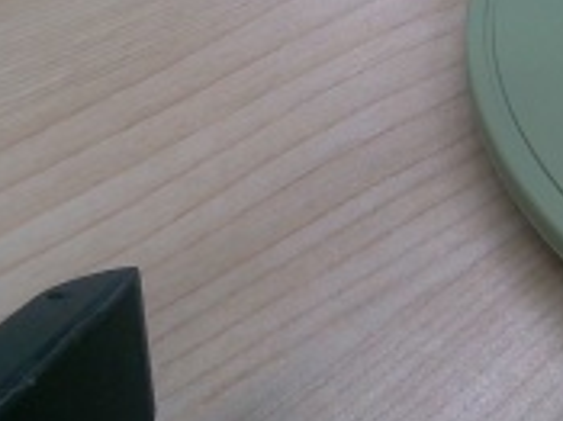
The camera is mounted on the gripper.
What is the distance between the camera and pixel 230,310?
126 mm.
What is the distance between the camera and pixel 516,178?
101 mm.
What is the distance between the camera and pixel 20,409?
66 mm.
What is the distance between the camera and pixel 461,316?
117 mm.
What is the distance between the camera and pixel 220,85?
160 mm.
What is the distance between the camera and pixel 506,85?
114 mm.
